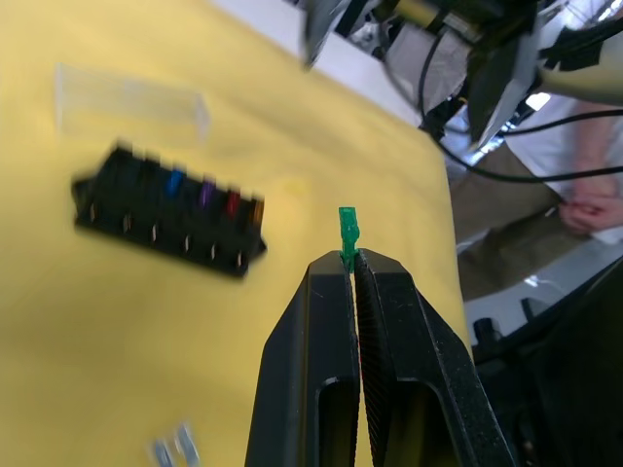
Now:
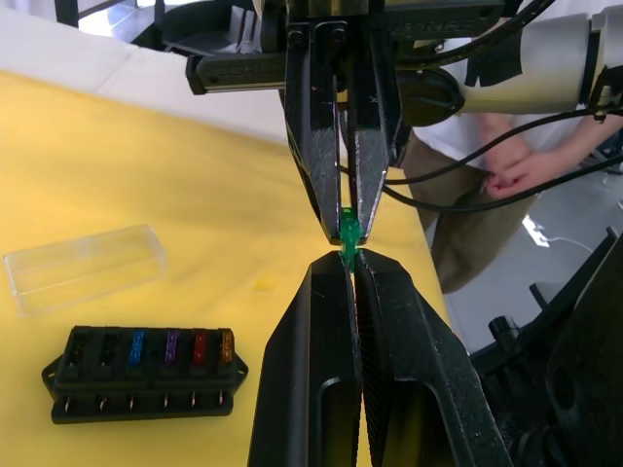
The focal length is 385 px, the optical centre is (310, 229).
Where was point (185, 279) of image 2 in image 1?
[221, 157]
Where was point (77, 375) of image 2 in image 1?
[112, 183]
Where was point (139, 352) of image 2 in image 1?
[175, 186]
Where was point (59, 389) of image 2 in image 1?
[90, 195]
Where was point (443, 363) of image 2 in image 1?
on the gripper
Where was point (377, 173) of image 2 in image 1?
moved
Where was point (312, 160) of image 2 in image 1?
moved
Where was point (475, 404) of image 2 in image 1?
on the gripper
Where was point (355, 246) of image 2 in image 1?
on the gripper
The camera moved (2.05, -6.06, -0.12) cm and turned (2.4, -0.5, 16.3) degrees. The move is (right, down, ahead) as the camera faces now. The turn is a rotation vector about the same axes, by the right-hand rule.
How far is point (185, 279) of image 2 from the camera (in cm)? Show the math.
In image 1: (221, 157)
Lens distortion: small
With the camera's turn undone = (221, 157) rotated by (-2.4, 0.5, -16.3) degrees = (211, 201)
Shift in y = 201 - 279 = -78 px
Pixels from centre = 201 - 229 = -28 px
Depth = (focal length * move down - pixels from centre * move ahead) / shift = (385 * (-6.06) - (-28) * (-0.12)) / (-78) = (-2333.1 - 3.36) / (-78) = -2336.46 / (-78) = 30.0 cm
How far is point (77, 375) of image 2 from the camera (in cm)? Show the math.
In image 1: (112, 183)
Lens distortion: small
With the camera's turn undone = (112, 183) rotated by (-2.4, 0.5, -16.3) degrees = (114, 256)
Shift in y = 256 - 375 = -119 px
Pixels from centre = 256 - 229 = 27 px
Depth = (focal length * move down - pixels from centre * move ahead) / shift = (385 * (-6.06) - 27 * (-0.12)) / (-119) = (-2333.1 - (-3.24)) / (-119) = -2329.86 / (-119) = 19.6 cm
